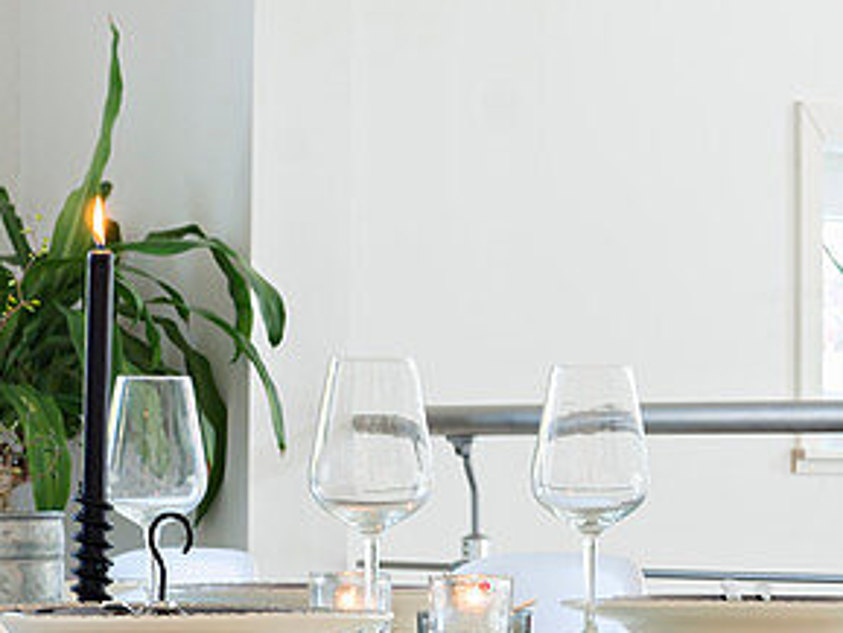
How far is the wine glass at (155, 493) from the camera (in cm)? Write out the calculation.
Opposite edges: (158, 374), (158, 602)
True size ≈ 17.7 cm
Size in pixels = 602 - 374 = 228 px
Focal length ≈ 3530 px
Depth = focal length · true size / size in pixels = 3530 · 17.7 / 228 = 274.0 cm
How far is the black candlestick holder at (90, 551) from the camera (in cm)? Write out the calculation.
Opposite edges: (102, 490), (100, 602)
True size ≈ 8.6 cm
Size in pixels = √((102 - 100)² + (602 - 490)²) = 112 px
Depth = focal length · true size / size in pixels = 3530 · 8.6 / 112 = 271.1 cm
